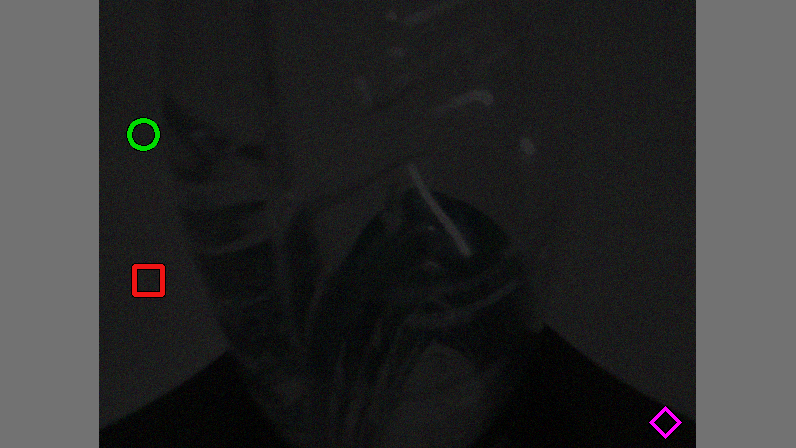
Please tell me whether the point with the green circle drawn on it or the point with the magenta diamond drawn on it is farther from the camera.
The point with the green circle drawn on it is more distant.
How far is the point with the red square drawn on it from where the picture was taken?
Maybe 275 mm.
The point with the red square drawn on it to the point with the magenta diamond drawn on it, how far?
Around 282 mm.
